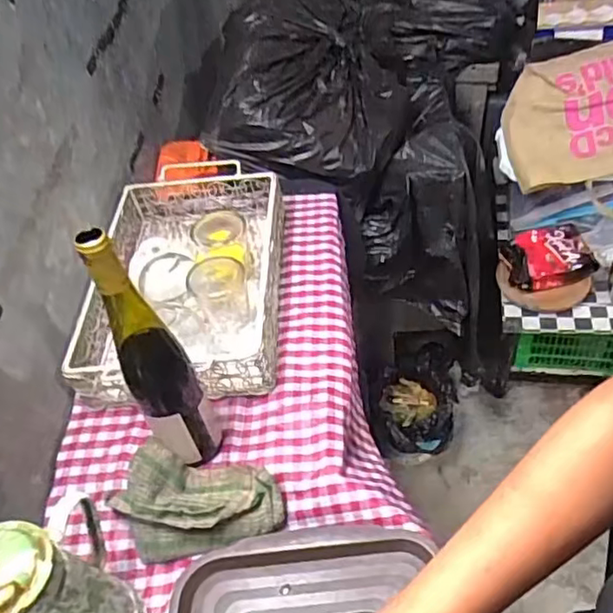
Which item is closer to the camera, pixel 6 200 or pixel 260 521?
pixel 260 521

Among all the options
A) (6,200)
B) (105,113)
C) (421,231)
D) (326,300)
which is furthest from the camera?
(421,231)

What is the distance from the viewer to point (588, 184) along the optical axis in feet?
4.604

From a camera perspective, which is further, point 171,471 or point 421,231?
point 421,231

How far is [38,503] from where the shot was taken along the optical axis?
2.529ft

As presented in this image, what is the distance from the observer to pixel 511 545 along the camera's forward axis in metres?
0.355

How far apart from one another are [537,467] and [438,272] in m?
0.950

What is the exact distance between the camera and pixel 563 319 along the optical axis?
1331 mm

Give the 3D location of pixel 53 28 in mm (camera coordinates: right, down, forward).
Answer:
(-351, -390, 952)

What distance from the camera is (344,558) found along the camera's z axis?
26.75 inches

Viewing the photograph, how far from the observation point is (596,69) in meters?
1.363

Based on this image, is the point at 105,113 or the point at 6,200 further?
the point at 105,113

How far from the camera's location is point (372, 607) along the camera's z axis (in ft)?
2.095

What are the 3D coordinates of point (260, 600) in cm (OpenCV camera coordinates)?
(-4.9, 32.9, 66.4)

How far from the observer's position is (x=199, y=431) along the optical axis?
0.761m

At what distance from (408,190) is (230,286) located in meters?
0.470

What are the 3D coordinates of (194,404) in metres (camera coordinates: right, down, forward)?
(-0.129, 0.118, 0.733)

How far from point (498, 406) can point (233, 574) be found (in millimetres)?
1194

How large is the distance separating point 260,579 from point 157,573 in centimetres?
12.5

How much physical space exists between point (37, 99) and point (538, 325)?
3.420 feet

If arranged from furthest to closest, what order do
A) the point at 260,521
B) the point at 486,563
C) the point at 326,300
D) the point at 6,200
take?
1. the point at 326,300
2. the point at 6,200
3. the point at 260,521
4. the point at 486,563

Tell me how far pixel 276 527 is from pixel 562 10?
5.083 feet

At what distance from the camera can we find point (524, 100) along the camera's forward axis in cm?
134.0
